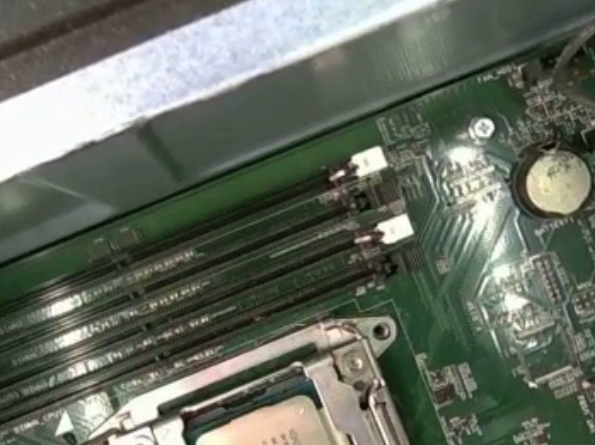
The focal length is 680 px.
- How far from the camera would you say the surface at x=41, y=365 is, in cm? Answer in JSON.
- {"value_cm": 20.1}
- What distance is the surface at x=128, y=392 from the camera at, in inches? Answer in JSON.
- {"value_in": 8.0}
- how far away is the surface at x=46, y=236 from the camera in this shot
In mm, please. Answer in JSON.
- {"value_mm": 195}
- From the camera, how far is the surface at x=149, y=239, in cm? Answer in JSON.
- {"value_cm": 20.5}
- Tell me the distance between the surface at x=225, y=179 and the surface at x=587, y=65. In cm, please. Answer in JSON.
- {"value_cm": 11.8}
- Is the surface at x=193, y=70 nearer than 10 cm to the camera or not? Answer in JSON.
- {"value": true}
